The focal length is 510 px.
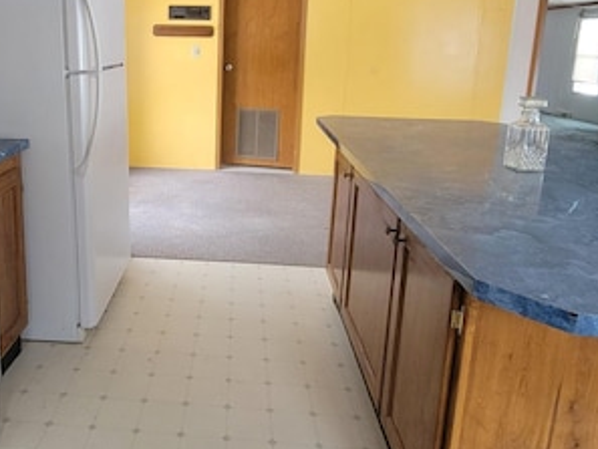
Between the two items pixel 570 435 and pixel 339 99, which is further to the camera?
pixel 339 99

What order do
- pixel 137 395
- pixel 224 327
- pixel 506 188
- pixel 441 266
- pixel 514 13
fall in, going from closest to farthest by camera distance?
pixel 441 266 < pixel 506 188 < pixel 137 395 < pixel 224 327 < pixel 514 13

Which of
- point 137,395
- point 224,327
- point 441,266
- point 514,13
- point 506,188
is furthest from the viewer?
point 514,13

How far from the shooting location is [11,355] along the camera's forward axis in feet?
6.73

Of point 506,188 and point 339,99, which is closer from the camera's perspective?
point 506,188

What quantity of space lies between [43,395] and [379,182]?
1463 mm

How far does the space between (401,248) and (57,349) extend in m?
1.53

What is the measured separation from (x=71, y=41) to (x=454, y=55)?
395 centimetres

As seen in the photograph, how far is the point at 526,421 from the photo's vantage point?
4.29ft

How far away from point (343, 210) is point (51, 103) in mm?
1417

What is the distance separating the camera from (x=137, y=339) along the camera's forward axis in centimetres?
232

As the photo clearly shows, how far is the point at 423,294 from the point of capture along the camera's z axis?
1440 millimetres

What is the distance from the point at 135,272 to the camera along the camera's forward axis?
9.55 ft

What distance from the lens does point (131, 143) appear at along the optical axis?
4.88 m

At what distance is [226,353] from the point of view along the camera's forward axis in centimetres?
233

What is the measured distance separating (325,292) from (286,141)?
8.32 feet

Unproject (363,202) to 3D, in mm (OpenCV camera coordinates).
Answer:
(228, -106, 2106)

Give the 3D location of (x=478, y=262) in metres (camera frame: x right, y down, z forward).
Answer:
(0.32, 0.06, 1.07)

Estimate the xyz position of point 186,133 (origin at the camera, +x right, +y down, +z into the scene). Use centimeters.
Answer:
(-113, -91, 489)

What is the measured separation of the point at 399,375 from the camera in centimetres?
168

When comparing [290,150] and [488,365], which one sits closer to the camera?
[488,365]

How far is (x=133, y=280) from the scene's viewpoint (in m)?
2.81

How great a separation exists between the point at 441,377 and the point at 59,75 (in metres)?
1.60
